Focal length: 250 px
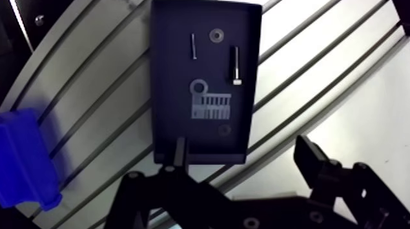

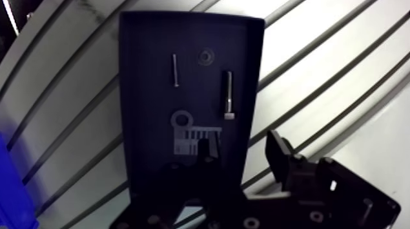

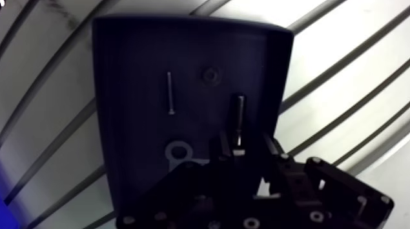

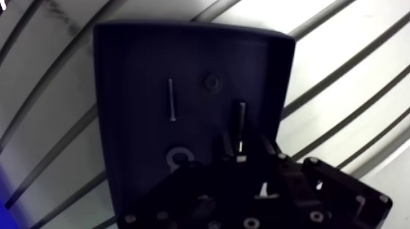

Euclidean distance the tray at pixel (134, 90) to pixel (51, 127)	3.7 inches
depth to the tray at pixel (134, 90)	6.9 inches
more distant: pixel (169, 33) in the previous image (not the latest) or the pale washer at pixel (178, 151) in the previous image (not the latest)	the pale washer at pixel (178, 151) in the previous image (not the latest)
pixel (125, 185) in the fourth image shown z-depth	8.3 inches
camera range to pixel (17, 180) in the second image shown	10.9 inches
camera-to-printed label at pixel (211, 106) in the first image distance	12.8 inches
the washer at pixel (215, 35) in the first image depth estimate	11.4 inches
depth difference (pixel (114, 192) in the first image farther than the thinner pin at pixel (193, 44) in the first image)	3.5 inches
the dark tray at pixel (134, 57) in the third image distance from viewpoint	6.5 inches
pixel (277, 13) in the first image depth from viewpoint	11.5 inches
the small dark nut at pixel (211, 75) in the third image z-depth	6.9 inches
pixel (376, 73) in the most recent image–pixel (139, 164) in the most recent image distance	9.1 inches
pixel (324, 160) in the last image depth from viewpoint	8.9 inches
